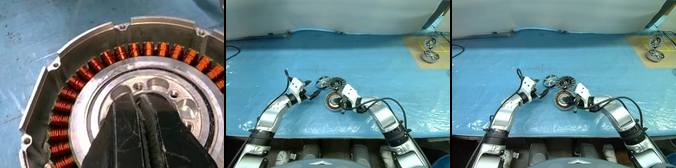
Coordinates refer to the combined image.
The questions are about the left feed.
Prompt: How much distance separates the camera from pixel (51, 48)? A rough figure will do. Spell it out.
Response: One hundred seventy-seven millimetres

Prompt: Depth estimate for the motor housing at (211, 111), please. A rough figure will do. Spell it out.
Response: One hundred seven millimetres

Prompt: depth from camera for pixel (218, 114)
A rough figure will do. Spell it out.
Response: One hundred eleven millimetres

